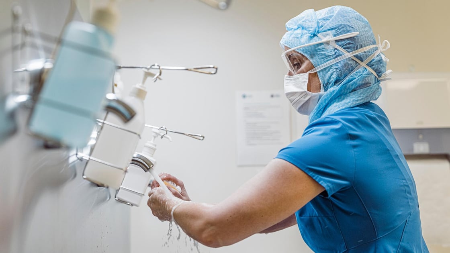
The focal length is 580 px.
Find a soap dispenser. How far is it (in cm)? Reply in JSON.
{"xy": [117, 143], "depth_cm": 99.6}
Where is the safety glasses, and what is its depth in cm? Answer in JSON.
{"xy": [299, 59], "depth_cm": 144.4}
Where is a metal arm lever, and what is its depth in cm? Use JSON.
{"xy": [175, 68], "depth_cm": 120.7}
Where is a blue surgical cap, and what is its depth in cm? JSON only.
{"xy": [326, 52], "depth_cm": 138.8}
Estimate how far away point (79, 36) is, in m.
0.827
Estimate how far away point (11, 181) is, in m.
0.863
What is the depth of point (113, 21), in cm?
83.6
